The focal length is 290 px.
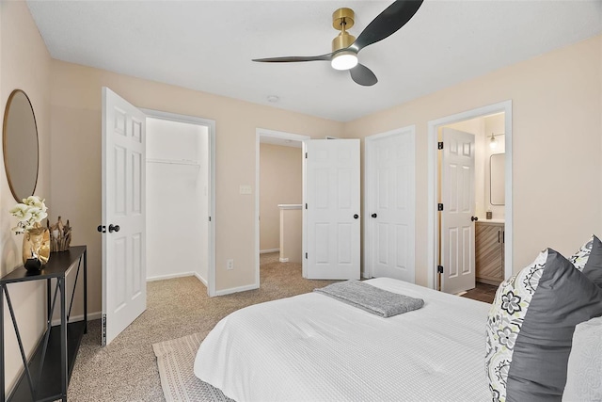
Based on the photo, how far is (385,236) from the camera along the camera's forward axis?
4.14 meters

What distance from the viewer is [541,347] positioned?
0.73 m

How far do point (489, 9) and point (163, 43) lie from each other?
2.40 m

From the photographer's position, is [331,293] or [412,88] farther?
[412,88]

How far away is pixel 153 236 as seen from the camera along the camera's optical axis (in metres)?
4.16

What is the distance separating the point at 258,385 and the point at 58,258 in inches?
69.3

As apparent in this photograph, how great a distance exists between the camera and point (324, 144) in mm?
4285

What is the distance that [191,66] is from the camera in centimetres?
276

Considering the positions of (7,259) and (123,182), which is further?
(123,182)

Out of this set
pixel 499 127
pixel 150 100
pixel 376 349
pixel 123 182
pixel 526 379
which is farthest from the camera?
pixel 499 127

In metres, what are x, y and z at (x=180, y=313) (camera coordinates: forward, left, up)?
(2.89, 1.19, -1.12)

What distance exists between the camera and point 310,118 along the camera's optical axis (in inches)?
170

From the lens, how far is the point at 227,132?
11.7ft

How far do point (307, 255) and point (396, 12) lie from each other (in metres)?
3.31

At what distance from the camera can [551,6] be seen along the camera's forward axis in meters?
1.91

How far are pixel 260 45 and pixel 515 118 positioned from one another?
240 cm

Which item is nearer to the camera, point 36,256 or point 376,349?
point 376,349

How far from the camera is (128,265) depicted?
2674mm

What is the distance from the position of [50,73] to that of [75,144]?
622 mm

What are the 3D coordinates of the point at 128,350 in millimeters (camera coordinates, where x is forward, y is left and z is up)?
(2182, 1286, -1114)

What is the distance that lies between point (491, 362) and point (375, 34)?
1.72 meters

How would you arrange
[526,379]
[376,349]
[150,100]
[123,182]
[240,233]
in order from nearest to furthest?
[526,379]
[376,349]
[123,182]
[150,100]
[240,233]

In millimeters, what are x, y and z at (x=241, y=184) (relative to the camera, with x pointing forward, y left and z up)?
(3670, 748, 200)
